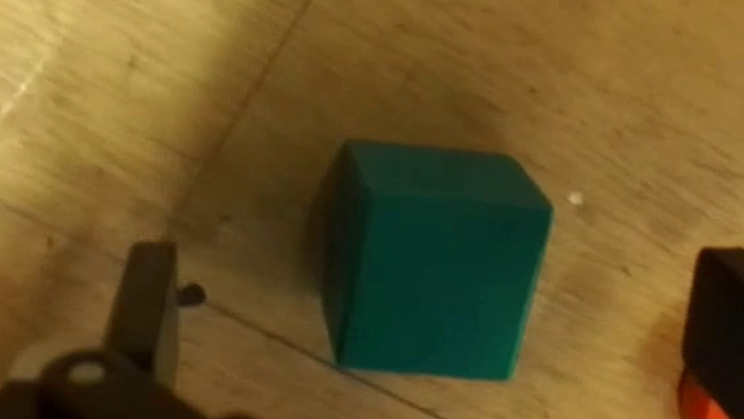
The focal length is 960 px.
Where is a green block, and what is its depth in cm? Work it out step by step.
Position in the image: (444, 265)
Endpoints: (424, 374), (445, 148)
Span in pixels = √((445 − 424)² + (374 − 148)²) = 227 px
Actual span ≈ 3.9 cm
Distance = focal length × actual span / span in pixels = 960 × 3.9 / 227 = 16.5 cm
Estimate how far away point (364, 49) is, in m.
0.17
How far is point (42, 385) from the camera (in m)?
0.11
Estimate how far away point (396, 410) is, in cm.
19.6
